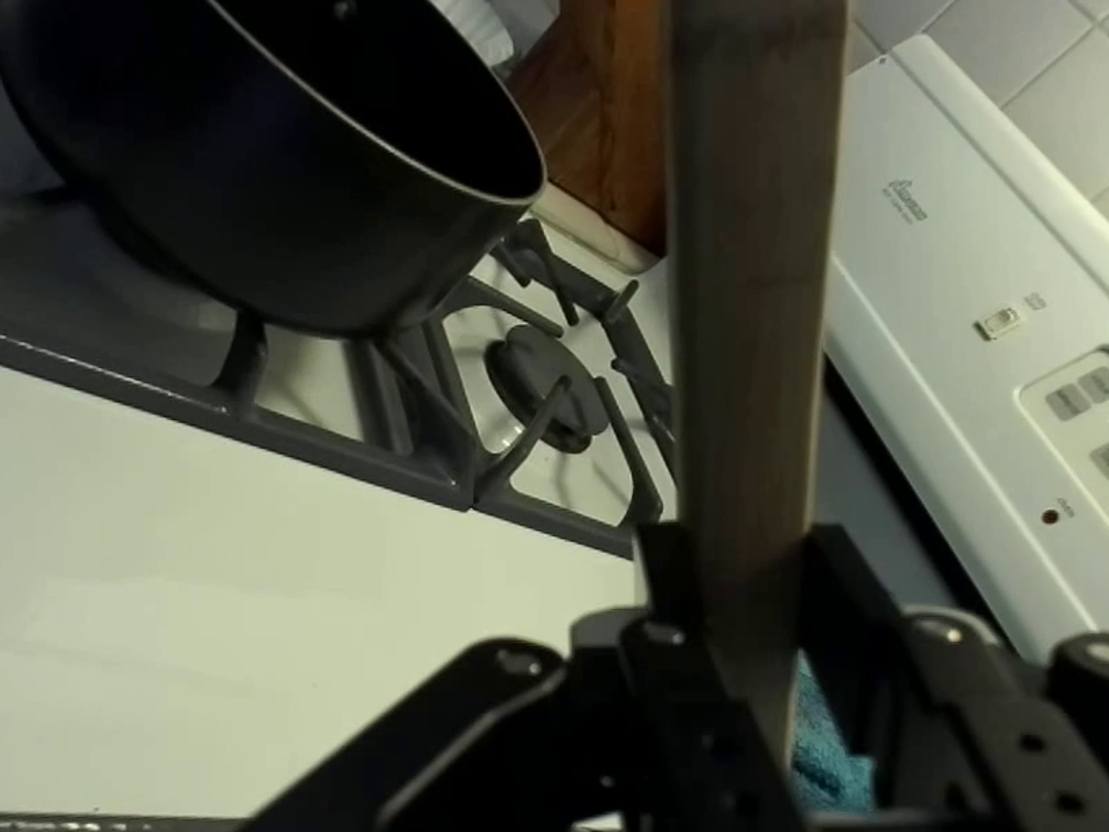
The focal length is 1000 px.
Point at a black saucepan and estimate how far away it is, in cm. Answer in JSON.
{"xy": [283, 130], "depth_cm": 29.3}
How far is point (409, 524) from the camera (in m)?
0.393
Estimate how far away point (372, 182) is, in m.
0.307
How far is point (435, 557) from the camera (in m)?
0.392
